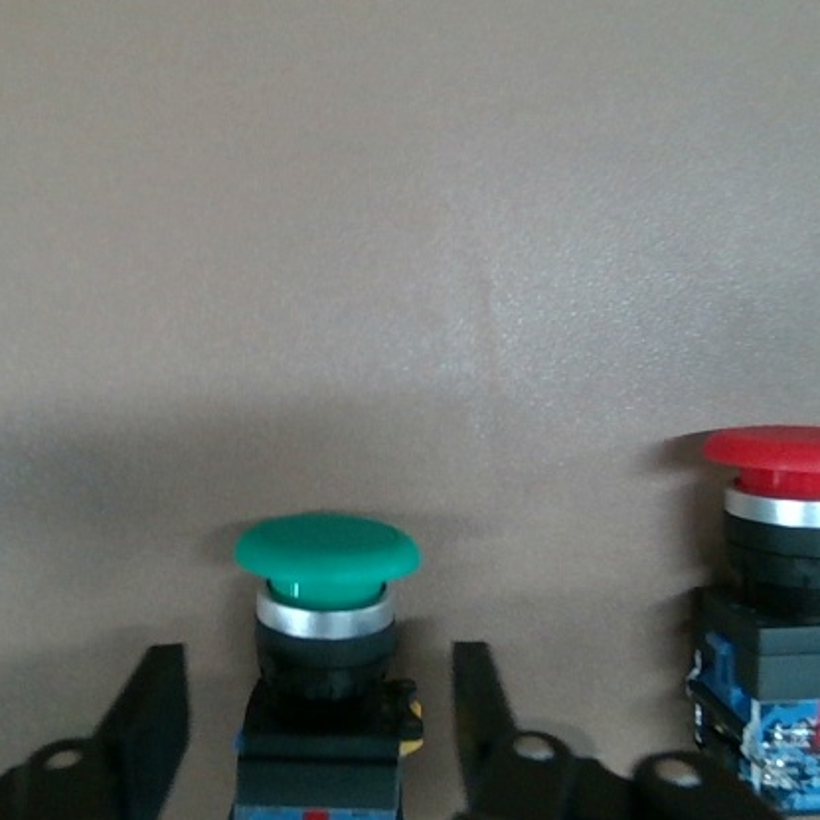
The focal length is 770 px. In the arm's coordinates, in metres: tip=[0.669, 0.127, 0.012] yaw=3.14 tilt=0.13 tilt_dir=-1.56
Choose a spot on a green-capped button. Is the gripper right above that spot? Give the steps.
Green-capped button: pixel (325, 550)
Spot straight below the gripper: (317, 678)
Error right in the image ≈ 0.002 m
Error up in the image ≈ 0.029 m
Image right, in the arm's axes = (cos(yaw), sin(yaw)) = (cos(3.14), sin(3.14)) = (-1.000, 0.002)
Image up, in the arm's axes = (-sin(yaw), cos(yaw)) = (-0.002, -1.000)
Move = error right × image right + error up × image up = 0.002 × (-1.000, 0.002) + 0.029 × (-0.002, -1.000) = (-0.002, -0.029) m
Target = tip + move = (0.669, 0.127) + (-0.002, -0.029) = (0.667, 0.098) m
Distance to move = √((-0.002)² + (-0.029)²) = 0.029 m
Lined up (within 0.02 m)? 0.029 ≥ 0.02, so no
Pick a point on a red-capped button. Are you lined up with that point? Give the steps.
Red-capped button: pixel (805, 451)
Spot straight below the gripper: (317, 678)
Error right in the image ≈ 0.100 m
Error up in the image ≈ 0.048 m
Image right, in the arm's axes = (cos(yaw), sin(yaw)) = (cos(3.14), sin(3.14)) = (-1.000, 0.002)
Image up, in the arm's axes = (-sin(yaw), cos(yaw)) = (-0.002, -1.000)
Move = error right × image right + error up × image up = 0.100 × (-1.000, 0.002) + 0.048 × (-0.002, -1.000) = (-0.100, -0.048) m
Target = tip + move = (0.669, 0.127) + (-0.100, -0.048) = (0.569, 0.079) m
Distance to move = √((-0.100)² + (-0.048)²) = 0.111 m
Lined up (within 0.02 m)? 0.111 ≥ 0.02, so no
